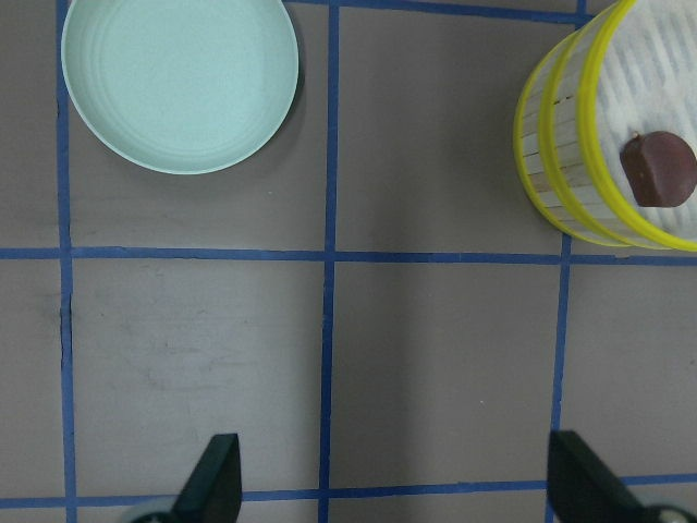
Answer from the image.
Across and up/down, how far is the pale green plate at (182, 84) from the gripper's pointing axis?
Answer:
16.6 cm left / 18.7 cm up
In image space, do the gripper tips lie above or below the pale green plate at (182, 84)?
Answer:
below
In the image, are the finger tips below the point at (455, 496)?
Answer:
no
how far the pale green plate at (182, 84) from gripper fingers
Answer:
40.4 cm
